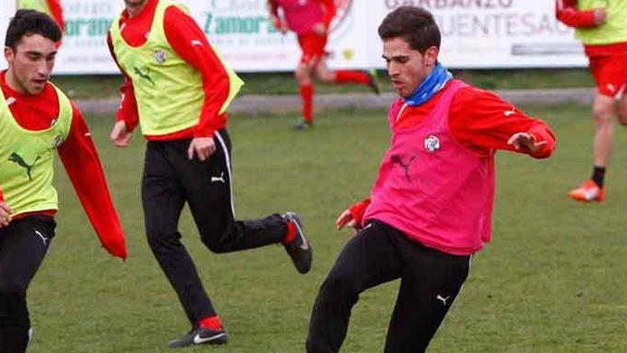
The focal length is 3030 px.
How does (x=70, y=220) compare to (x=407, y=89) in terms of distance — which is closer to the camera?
(x=407, y=89)

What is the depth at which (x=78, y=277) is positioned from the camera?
18.9 meters

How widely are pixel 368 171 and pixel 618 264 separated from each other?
987cm

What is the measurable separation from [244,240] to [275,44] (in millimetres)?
22710

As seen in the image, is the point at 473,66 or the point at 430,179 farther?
the point at 473,66

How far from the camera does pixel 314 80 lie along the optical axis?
1617 inches

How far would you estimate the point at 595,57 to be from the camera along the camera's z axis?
2422 cm

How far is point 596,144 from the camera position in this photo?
949 inches

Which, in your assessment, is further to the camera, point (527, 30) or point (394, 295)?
point (527, 30)

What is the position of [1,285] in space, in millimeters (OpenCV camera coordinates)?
(-1216, 426, 11803)

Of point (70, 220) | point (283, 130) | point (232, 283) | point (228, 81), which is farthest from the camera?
point (283, 130)

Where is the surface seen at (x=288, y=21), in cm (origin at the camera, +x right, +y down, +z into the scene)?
(-29, -181, 3548)

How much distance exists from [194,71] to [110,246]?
2.19 m

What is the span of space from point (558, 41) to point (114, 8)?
558 centimetres

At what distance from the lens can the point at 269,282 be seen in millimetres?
18339

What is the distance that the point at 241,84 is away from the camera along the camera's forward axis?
15001 millimetres

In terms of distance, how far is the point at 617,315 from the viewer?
15835 millimetres

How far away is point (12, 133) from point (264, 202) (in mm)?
12419

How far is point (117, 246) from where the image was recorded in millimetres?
13189

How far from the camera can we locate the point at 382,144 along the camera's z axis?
32.6 meters

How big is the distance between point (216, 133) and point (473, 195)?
4.18m

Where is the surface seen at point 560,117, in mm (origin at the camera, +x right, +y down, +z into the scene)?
(3036, -728, 37243)

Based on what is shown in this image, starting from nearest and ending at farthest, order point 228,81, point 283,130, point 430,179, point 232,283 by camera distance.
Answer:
point 430,179 → point 228,81 → point 232,283 → point 283,130
